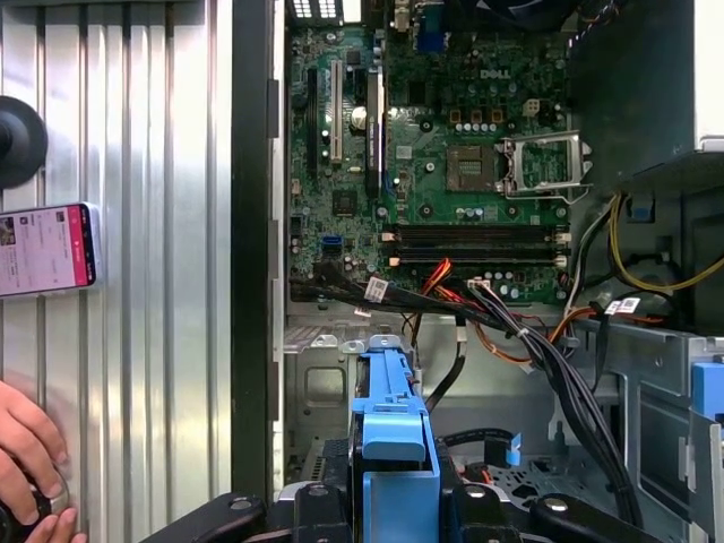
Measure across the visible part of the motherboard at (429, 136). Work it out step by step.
Physical span ≈ 19.9 cm
Edges: (425, 277), (432, 51)
Apparent span = √((432 - 425)² + (277 - 51)²) = 226 px
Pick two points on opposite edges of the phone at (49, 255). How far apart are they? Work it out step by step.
Physical span ≈ 7.4 cm
Edges: (45, 208), (52, 290)
Apparent span = √((52 - 45)² + (290 - 208)²) = 82 px
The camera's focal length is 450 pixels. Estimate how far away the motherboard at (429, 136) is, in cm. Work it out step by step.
Depth = focal length · physical span / apparent span = 450 · 19.9 / 226 = 39.6 cm
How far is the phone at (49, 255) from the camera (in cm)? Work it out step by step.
Depth = focal length · physical span / apparent span = 450 · 7.4 / 82 = 40.6 cm
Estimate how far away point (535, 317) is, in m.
0.368
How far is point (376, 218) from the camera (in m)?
0.392
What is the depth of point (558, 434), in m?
0.347
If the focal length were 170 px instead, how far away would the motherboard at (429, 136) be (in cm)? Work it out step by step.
Depth = focal length · physical span / apparent span = 170 · 19.9 / 226 = 15.0 cm
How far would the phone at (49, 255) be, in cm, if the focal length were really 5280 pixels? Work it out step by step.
Depth = focal length · physical span / apparent span = 5280 · 7.4 / 82 = 476.5 cm
